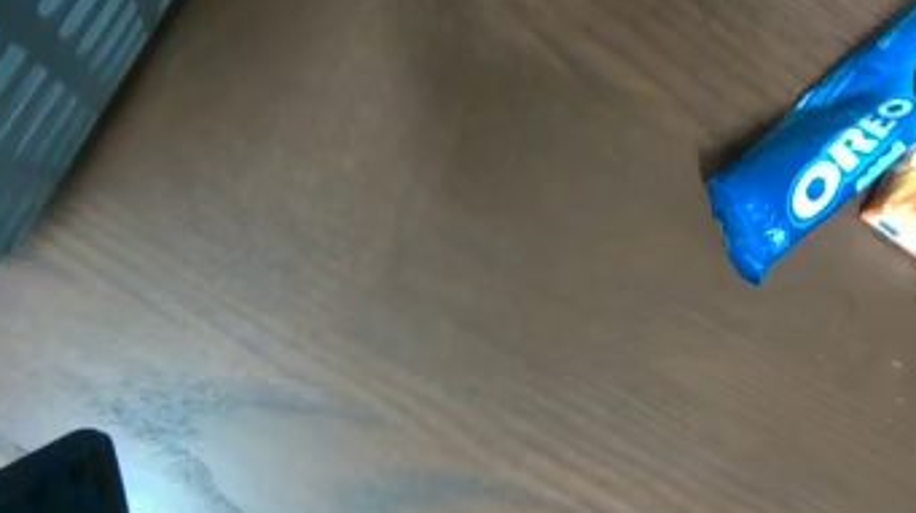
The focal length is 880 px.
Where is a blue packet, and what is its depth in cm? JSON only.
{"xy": [858, 119], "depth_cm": 41.2}
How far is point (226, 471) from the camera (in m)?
0.362
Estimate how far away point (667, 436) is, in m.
0.408
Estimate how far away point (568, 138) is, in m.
0.415
